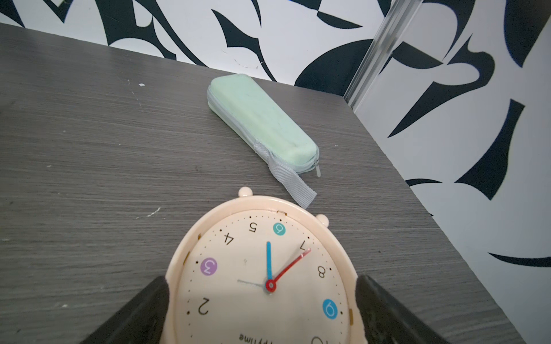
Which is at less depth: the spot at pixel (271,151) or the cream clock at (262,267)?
Closer: the cream clock at (262,267)
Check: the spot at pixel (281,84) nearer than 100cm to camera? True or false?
True
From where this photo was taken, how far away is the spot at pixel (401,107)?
It's 37.9cm away.
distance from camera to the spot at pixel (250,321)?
Depth: 10.8cm.
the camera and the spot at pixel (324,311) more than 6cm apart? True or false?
True
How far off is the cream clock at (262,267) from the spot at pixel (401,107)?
41.0cm
